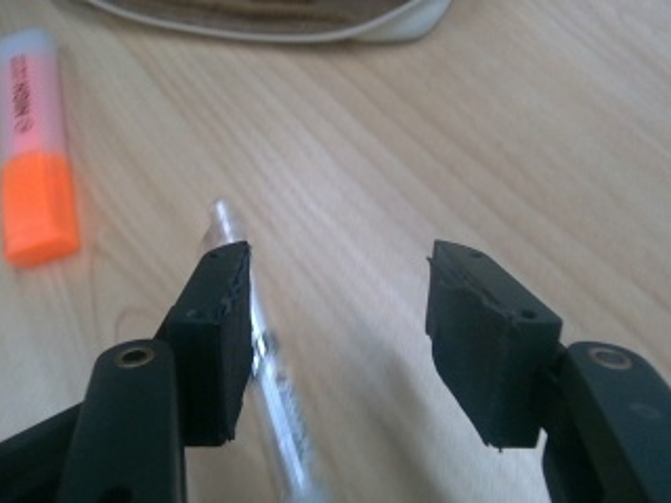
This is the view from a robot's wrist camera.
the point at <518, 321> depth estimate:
7 cm
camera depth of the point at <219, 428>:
7 cm
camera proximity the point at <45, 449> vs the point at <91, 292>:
The point at <45, 449>
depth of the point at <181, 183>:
17 cm
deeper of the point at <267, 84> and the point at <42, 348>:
The point at <267, 84>
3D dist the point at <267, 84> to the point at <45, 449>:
16 cm
